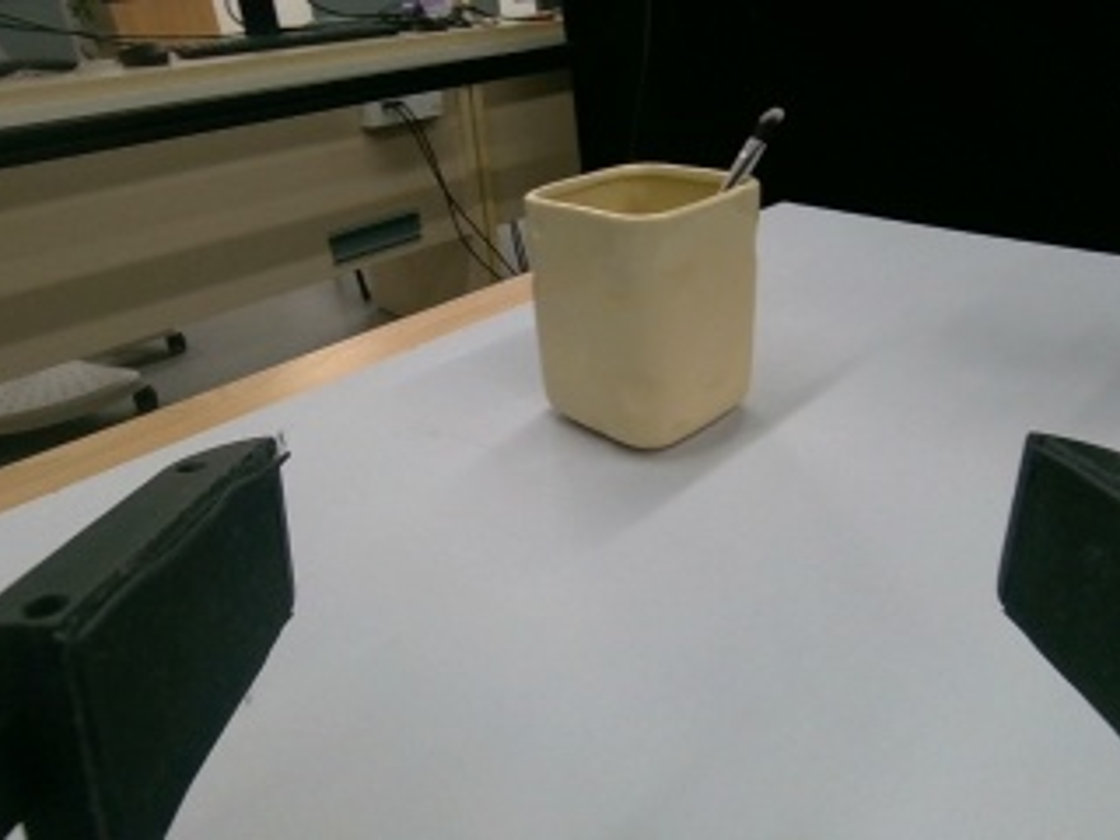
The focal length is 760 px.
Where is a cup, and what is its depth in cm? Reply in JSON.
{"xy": [638, 232], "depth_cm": 28.9}
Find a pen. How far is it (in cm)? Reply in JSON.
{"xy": [743, 169], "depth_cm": 32.7}
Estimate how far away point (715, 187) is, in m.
0.341
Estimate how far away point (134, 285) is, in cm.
131.1
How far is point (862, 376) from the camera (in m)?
0.394
